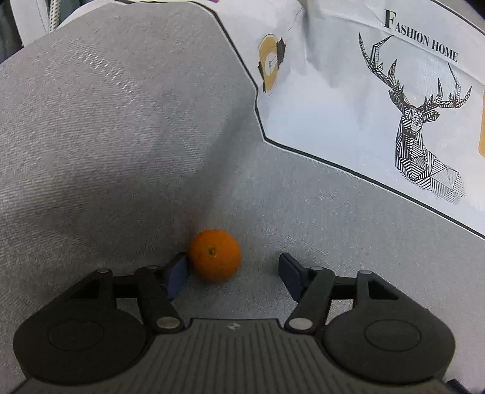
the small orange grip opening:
1.4 in
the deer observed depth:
8.2 in
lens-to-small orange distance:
5.7 in
